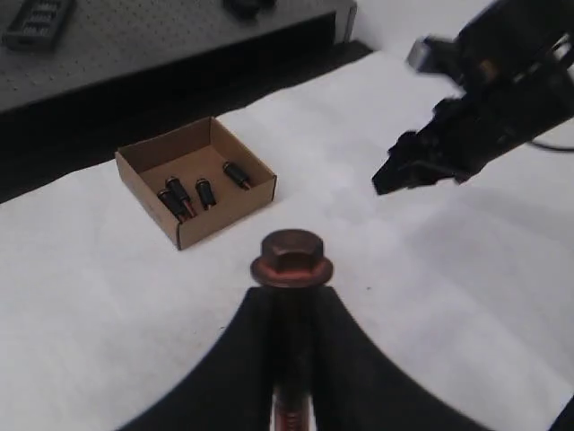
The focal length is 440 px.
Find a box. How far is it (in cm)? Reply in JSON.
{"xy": [192, 153], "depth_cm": 66.1}
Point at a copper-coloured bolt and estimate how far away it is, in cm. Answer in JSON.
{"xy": [291, 260], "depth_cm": 10.4}
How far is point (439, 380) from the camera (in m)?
0.473
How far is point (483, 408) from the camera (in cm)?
45.9
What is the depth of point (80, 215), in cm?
56.3
